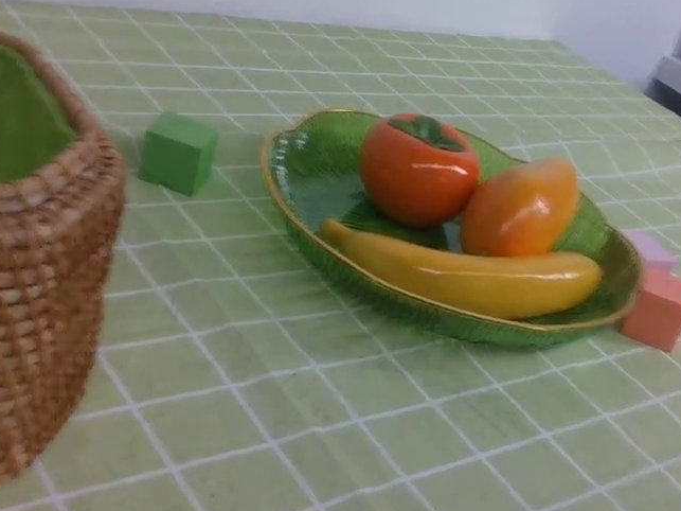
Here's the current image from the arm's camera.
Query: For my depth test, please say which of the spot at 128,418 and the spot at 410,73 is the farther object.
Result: spot at 410,73
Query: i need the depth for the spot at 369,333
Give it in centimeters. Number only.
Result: 48.7
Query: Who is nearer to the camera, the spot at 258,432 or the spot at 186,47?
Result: spot at 258,432
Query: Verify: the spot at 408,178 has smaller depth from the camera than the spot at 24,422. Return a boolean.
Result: false
